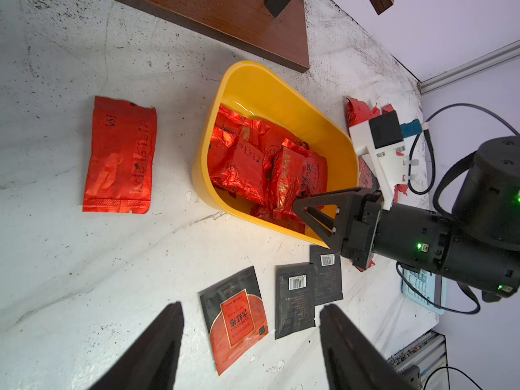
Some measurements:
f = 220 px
**What's the fingertip-to-target distance if the target is the yellow box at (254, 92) (cm)?**
24.5

